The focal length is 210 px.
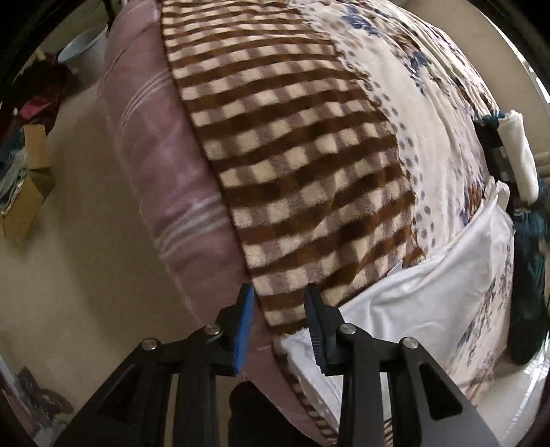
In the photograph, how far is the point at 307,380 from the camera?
154mm

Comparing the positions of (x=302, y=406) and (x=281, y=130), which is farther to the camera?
(x=302, y=406)

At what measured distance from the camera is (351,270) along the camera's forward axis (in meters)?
0.175

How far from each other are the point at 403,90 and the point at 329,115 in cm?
16.7

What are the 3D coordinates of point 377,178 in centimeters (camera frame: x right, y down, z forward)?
(9.6, -5.3, 18.3)

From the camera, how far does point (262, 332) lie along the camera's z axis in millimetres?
176

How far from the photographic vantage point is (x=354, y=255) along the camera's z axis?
6.87 inches

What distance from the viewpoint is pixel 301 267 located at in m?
0.172

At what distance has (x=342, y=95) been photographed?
181 mm

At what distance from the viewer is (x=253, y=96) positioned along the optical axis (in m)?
0.158

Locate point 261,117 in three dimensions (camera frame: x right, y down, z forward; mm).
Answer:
(-15, -99, 160)

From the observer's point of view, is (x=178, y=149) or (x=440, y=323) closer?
(x=178, y=149)

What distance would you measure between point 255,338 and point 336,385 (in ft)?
0.311

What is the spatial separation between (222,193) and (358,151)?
0.430 feet

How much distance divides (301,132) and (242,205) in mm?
82

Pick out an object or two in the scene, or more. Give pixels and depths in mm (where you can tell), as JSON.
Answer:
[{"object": "teal sleeve", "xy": [529, 248]}, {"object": "cardboard box", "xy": [31, 179]}, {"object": "pink striped quilt", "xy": [179, 171], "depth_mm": 159}, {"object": "brown checked blanket", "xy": [292, 154], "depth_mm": 166}, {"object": "pale bucket", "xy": [86, 45]}]

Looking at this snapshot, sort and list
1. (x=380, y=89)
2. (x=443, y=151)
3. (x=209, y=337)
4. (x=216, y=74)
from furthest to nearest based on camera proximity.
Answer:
(x=443, y=151) → (x=380, y=89) → (x=216, y=74) → (x=209, y=337)

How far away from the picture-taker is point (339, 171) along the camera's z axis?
0.572ft
